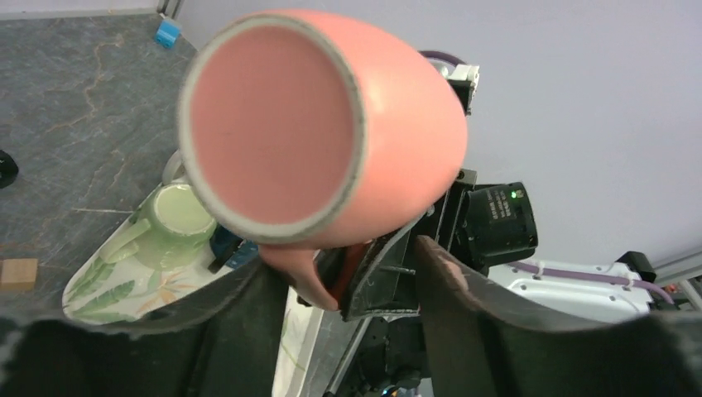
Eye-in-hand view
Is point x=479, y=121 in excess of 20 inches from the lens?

Yes

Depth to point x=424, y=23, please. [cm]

59.5 centimetres

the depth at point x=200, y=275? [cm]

48.5 centimetres

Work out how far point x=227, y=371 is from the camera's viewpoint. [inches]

3.2 inches

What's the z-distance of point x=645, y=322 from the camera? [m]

0.039 metres

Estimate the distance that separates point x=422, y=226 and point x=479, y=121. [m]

0.486 metres

